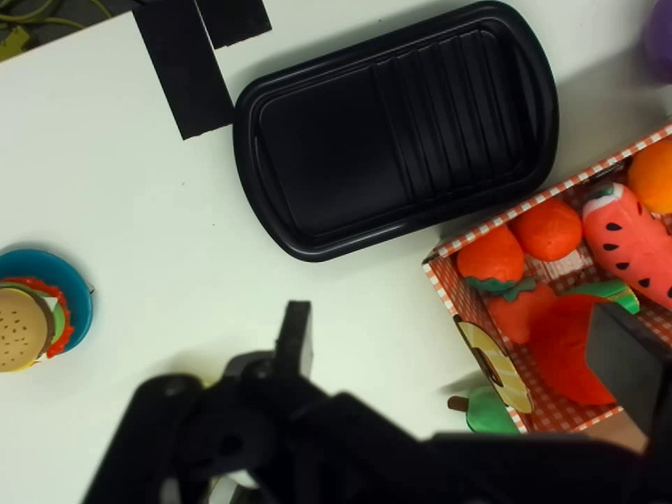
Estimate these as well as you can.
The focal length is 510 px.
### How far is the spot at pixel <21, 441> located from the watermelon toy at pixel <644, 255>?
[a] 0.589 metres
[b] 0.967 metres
a

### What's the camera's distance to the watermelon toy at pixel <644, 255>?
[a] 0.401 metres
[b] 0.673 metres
a

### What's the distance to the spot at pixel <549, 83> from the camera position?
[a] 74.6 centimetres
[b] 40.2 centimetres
b

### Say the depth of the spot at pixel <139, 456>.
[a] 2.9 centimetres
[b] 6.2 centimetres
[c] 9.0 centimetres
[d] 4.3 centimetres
c

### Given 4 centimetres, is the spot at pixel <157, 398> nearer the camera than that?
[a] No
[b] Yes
a

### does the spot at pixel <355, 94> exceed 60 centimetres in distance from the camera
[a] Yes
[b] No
b

